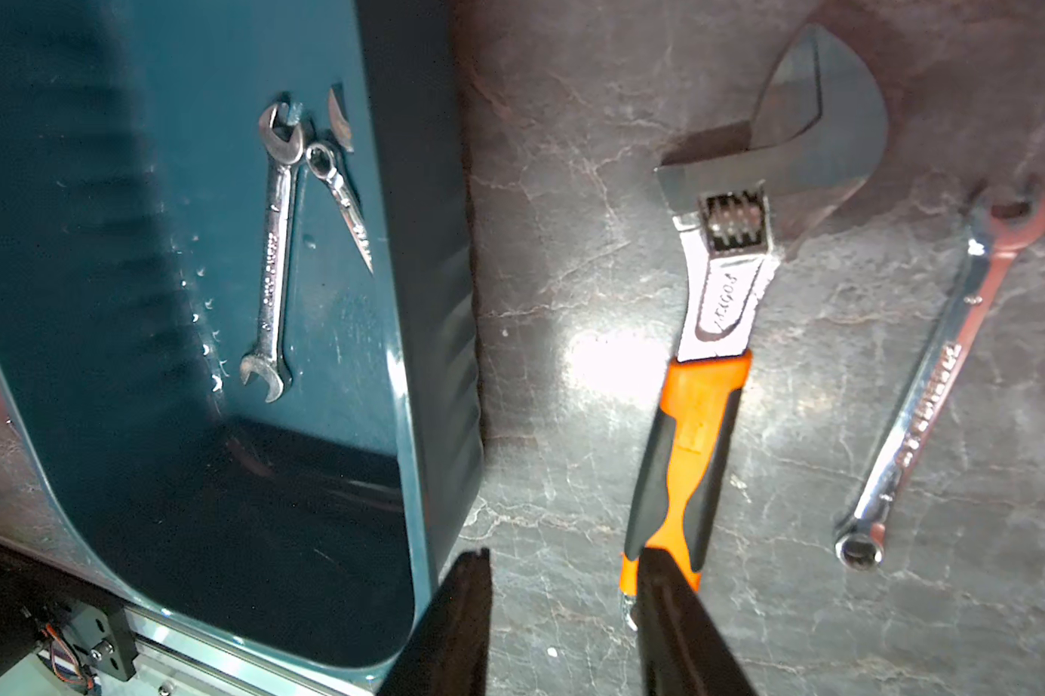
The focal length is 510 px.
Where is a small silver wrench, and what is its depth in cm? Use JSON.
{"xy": [1005, 228], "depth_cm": 12.9}
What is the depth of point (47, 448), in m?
0.187
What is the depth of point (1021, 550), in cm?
15.5
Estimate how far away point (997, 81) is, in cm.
12.3
